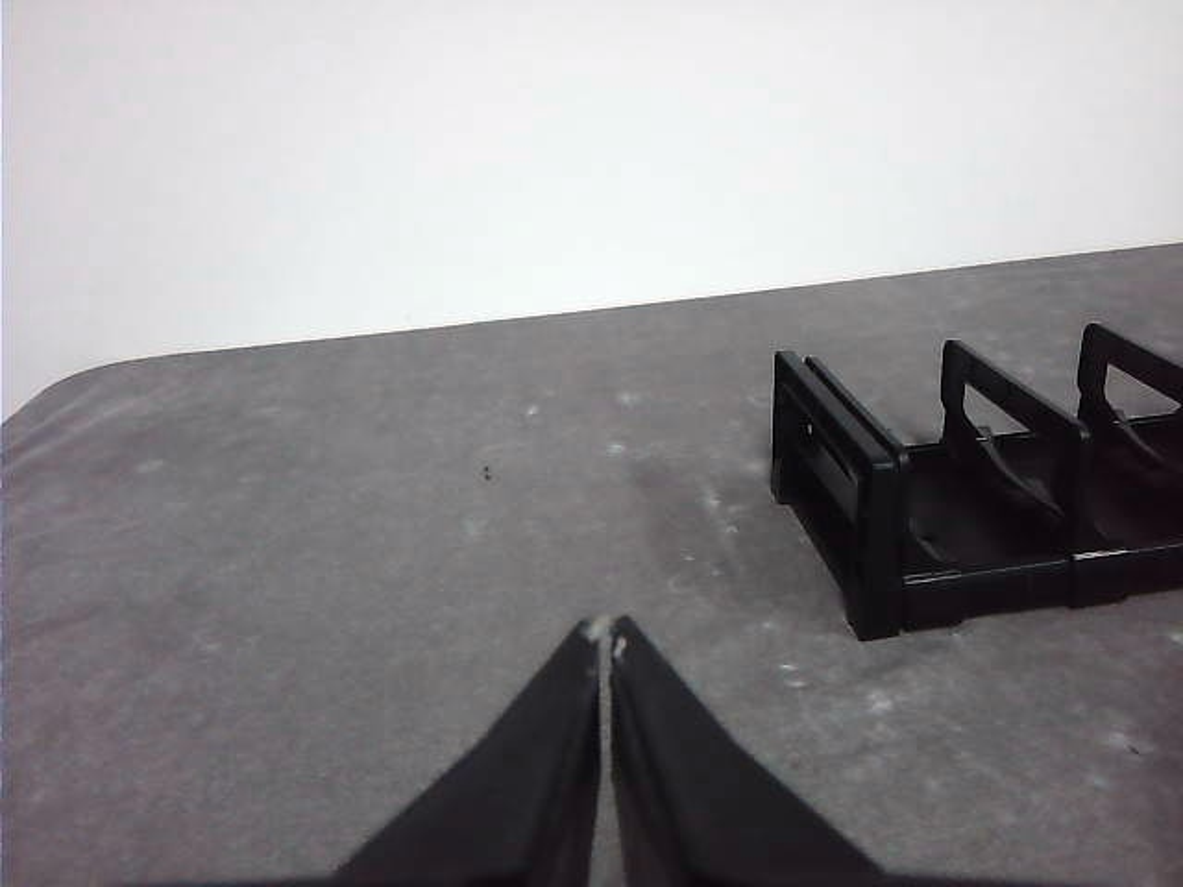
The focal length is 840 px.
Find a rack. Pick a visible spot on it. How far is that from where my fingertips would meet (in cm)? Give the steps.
Where the fingertips would meet: at (612, 646), depth ≈ 12.3 cm
Rack: at (980, 488), depth ≈ 40.2 cm
Ahead = object depth - fingertip depth = 40.2 - 12.3 = 27.9 cm
Right of the fingertips ≈ 17.8 cm
Down from the fingertips ≈ -0.9 cm
Distance = √(ahead² + right² + down²) = √(27.9² + 17.8² + (-0.9)²) = 33.1 cm
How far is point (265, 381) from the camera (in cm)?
63.8
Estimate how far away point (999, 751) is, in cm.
27.8
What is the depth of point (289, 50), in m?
0.630
